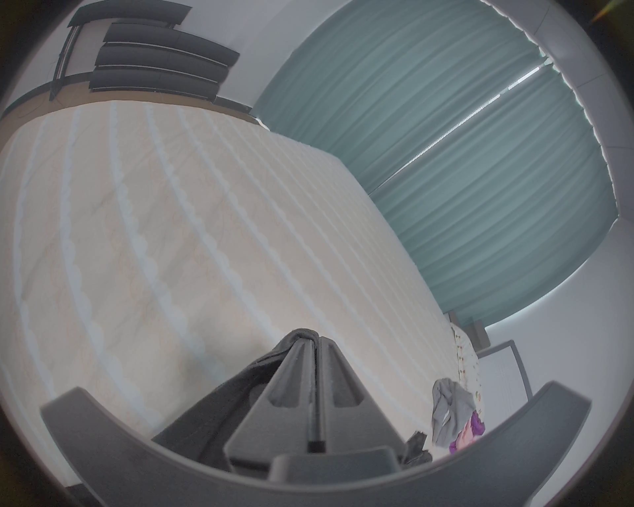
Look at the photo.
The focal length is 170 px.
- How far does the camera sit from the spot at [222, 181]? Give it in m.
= 0.255
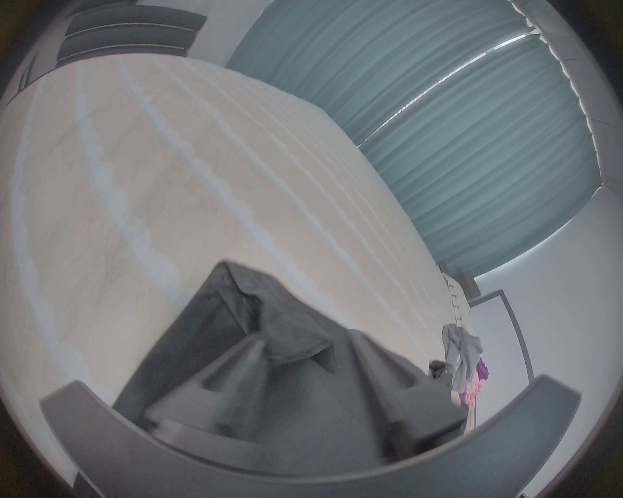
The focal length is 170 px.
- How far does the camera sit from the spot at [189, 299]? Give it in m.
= 0.083
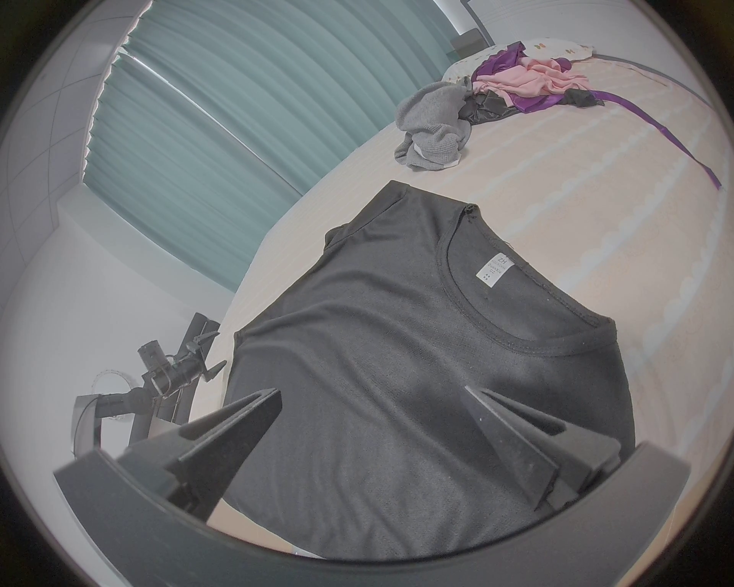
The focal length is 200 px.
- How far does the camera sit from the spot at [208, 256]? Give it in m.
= 1.856
